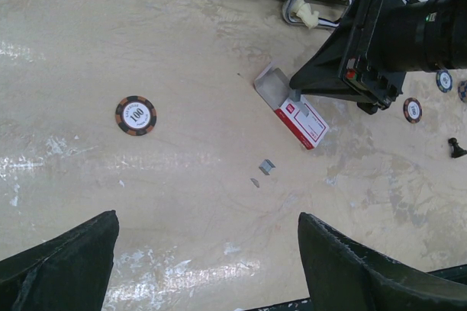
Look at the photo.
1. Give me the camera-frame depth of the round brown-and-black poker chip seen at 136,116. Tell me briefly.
About 12.7 in from the camera.
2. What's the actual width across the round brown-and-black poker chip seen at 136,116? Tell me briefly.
1.5 in wide.
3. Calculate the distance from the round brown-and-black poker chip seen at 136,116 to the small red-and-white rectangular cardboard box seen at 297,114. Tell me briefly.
I get 7.3 in.
